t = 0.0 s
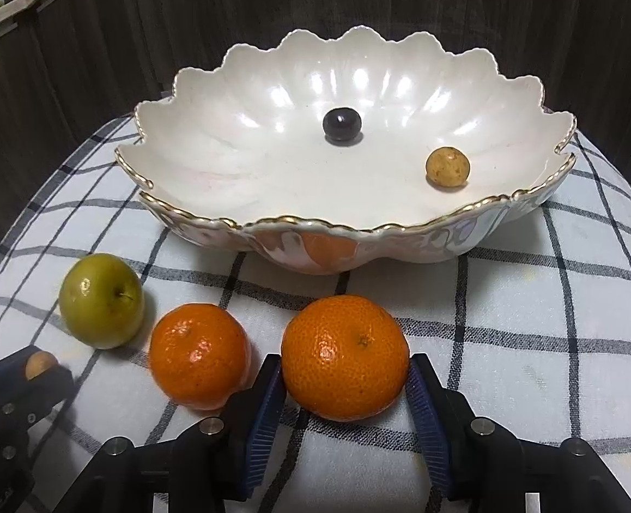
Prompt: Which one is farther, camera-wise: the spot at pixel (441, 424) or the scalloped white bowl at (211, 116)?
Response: scalloped white bowl at (211, 116)

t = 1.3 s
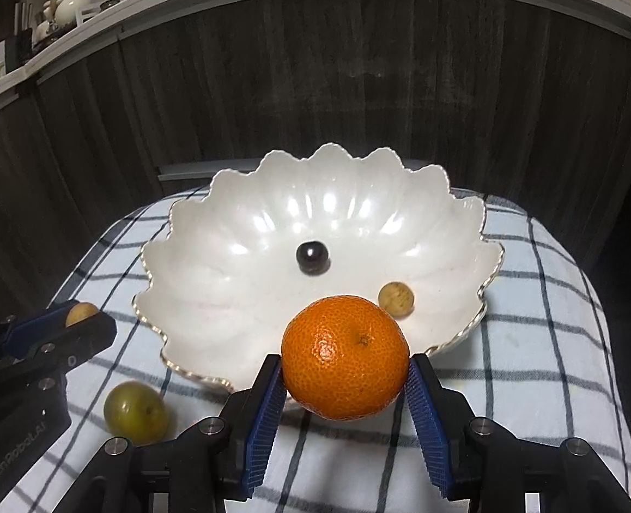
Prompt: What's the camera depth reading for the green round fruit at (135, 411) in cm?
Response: 18.1

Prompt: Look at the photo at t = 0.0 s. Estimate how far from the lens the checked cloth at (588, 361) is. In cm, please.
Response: 11.7

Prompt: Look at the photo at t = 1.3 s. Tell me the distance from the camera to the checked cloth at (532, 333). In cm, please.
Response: 22.4

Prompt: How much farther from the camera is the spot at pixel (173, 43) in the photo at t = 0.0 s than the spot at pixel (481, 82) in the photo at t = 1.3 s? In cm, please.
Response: 8.0

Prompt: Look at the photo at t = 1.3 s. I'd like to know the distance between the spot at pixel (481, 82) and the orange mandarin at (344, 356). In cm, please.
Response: 52.0

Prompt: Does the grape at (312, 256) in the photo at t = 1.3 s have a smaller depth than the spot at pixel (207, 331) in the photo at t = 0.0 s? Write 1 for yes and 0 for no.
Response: 0

